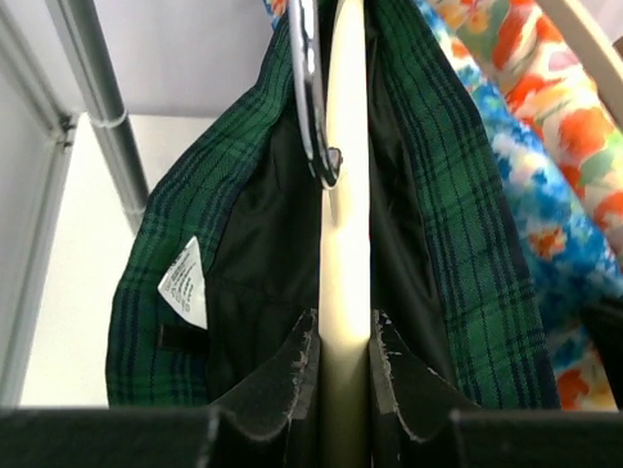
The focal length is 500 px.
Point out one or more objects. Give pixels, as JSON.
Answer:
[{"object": "hanger", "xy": [346, 140]}]

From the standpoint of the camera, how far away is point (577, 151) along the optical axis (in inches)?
13.31

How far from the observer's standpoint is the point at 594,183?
32.9 cm

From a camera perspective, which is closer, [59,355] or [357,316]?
[357,316]

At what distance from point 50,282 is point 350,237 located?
1.918 ft

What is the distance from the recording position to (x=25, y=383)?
0.559 metres

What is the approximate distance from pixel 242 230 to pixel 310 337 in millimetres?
118

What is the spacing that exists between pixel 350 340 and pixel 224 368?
11.5 centimetres

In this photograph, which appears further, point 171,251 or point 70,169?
point 70,169

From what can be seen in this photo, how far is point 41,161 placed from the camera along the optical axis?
0.690 m

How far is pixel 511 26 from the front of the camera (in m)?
0.384

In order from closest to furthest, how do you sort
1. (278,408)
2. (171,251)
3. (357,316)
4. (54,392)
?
(278,408)
(357,316)
(171,251)
(54,392)

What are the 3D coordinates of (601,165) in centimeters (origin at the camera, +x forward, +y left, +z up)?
(32.6, -19.7, 4.7)

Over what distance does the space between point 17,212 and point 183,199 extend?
51.5 centimetres

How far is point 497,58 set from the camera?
393 mm

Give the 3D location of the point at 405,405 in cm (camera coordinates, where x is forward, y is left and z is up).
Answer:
(7.6, -1.5, -2.7)

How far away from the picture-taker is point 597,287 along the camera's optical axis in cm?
31.0

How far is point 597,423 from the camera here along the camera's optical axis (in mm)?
32
